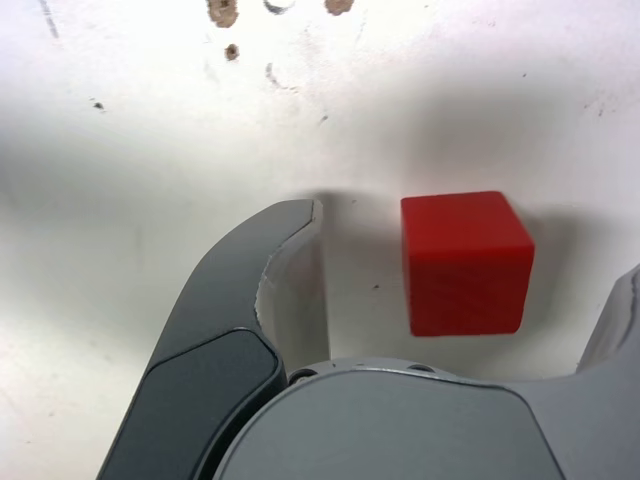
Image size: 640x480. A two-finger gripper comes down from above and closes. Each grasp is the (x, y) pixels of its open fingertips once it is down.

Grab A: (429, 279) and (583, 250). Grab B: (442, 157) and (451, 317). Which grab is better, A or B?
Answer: B

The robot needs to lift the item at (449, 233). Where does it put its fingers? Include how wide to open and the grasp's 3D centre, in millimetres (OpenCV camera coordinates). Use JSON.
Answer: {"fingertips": [[385, 308], [561, 187]], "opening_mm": 85, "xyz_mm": [59, 6, 158]}

